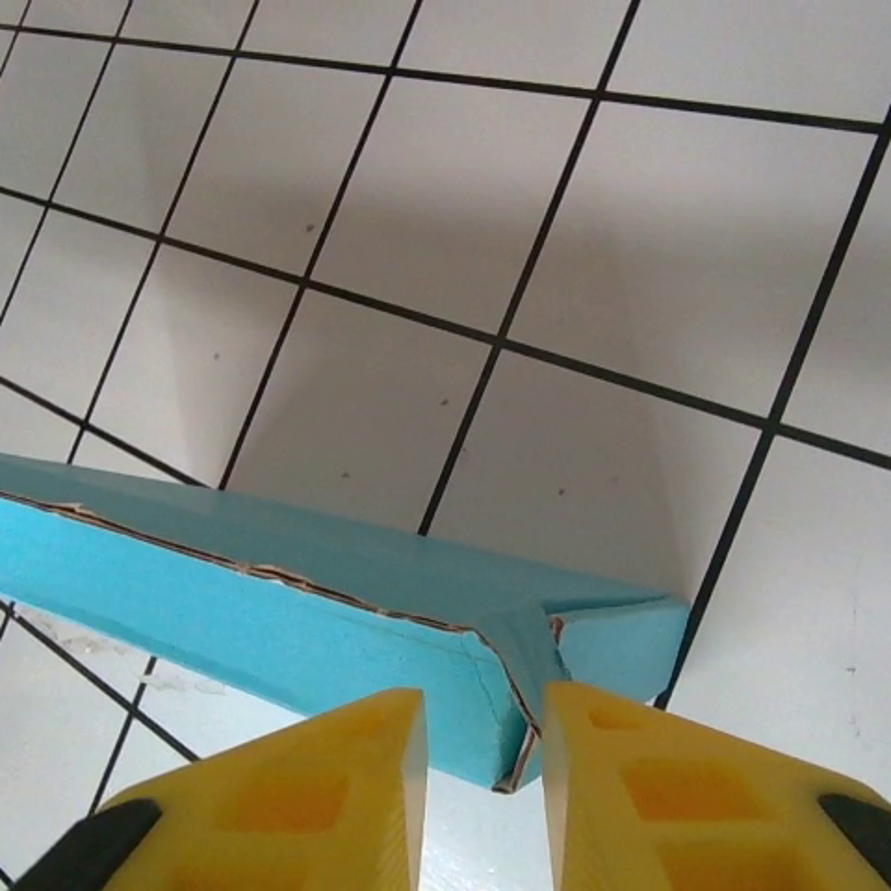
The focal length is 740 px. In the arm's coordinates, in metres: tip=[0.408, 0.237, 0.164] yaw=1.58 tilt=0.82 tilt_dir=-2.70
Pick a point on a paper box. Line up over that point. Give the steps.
Paper box: at (310, 611)
Spot straight below the gripper: (497, 720)
Error right in the picture ≈ -0.029 m
Error up in the picture ≈ 0.015 m
Picture right, in the arm's axes = (cos(yaw), sin(yaw)) = (cos(1.58), sin(1.58)) = (-0.009, 1.000)
Picture up, in the arm's axes = (-sin(yaw), cos(yaw)) = (-1.000, -0.009)
Move = error right × picture right + error up × picture up = -0.029 × (-0.009, 1.000) + 0.015 × (-1.000, -0.009) = (-0.015, -0.029) m
Goal = tip + move = (0.408, 0.237) + (-0.015, -0.029) = (0.393, 0.208) m
Length of the move = √((-0.015)² + (-0.029)²) = 0.033 m
Already lined up (within 0.02 m)? 0.033 ≥ 0.02, so no
